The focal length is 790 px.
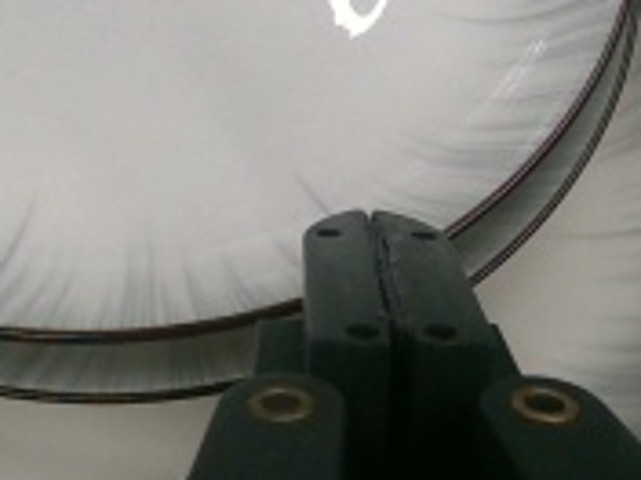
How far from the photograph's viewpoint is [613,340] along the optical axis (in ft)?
0.447

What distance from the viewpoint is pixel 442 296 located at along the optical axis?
89mm

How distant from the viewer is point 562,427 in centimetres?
6.9

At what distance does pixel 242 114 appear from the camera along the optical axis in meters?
0.171

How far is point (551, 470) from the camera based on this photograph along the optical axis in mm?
63

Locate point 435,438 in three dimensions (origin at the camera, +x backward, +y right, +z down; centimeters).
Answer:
(-7.9, 1.1, 2.0)

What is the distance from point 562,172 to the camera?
0.150 metres

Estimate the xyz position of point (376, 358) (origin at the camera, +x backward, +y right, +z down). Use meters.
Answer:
(-0.080, 0.006, 0.012)

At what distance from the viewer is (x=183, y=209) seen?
161mm

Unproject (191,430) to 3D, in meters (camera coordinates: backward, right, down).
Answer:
(-0.130, -0.021, 0.032)

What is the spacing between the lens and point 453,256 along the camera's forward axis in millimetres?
98

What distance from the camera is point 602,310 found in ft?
0.467
